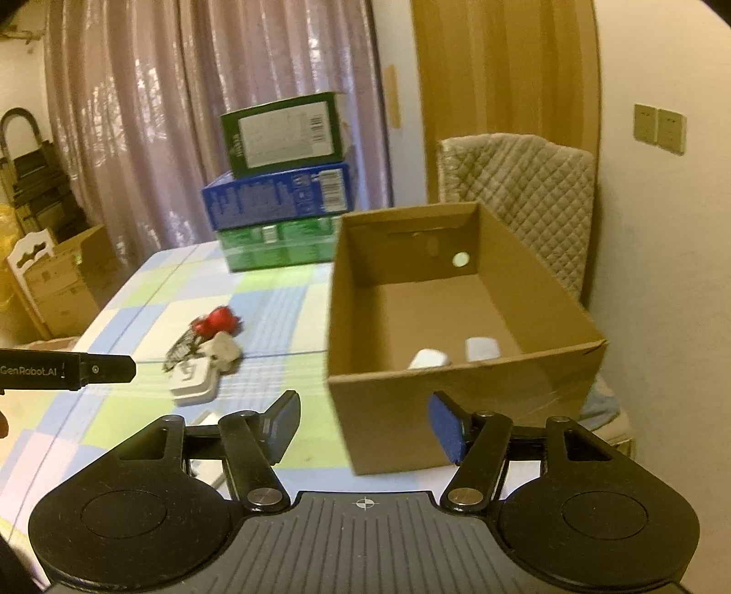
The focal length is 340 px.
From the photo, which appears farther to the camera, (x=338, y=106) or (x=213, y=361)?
(x=338, y=106)

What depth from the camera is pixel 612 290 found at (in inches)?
30.07

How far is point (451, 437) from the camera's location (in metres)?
0.099

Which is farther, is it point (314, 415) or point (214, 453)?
point (314, 415)

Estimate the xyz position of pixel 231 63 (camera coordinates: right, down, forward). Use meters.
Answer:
(-0.609, -1.156, 1.161)

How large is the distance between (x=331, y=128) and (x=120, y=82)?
1600mm

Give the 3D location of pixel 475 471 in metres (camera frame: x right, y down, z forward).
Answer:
(0.024, 0.033, 0.065)

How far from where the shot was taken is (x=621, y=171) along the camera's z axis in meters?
0.630

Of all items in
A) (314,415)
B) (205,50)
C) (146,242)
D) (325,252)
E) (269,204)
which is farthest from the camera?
(146,242)

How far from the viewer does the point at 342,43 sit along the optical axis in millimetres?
1171

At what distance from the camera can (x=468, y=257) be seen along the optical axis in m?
0.536

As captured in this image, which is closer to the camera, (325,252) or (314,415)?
(314,415)

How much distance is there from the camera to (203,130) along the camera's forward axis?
1.281 meters

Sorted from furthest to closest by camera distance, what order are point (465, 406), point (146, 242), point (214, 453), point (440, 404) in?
point (146, 242)
point (465, 406)
point (440, 404)
point (214, 453)

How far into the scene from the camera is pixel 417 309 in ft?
1.640

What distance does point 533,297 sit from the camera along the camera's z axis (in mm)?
342

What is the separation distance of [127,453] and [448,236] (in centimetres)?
50.8

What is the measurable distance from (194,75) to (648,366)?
1.979 metres

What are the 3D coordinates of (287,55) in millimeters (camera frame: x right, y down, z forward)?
(-344, -1164, 1175)

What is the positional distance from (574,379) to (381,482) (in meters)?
0.190

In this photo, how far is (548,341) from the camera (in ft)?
1.032

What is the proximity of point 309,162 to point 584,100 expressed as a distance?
72.9cm

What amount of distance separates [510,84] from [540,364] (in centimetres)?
73.5
